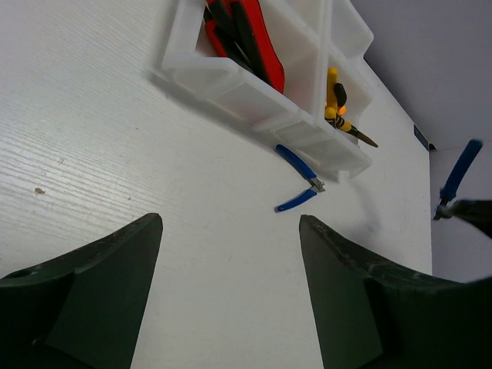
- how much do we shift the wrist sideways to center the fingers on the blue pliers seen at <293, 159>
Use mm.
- right by 79 mm
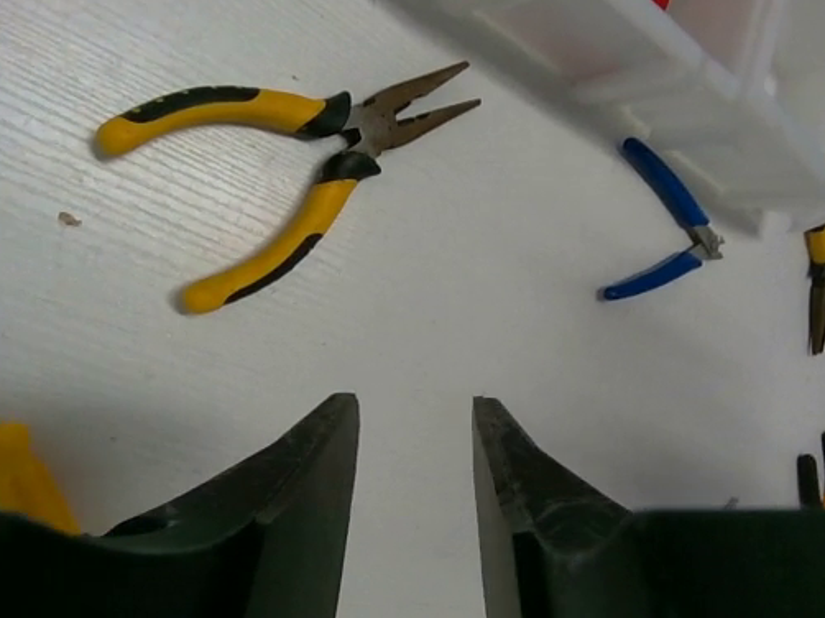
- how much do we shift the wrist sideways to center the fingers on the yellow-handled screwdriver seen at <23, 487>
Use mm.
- left by 130 mm
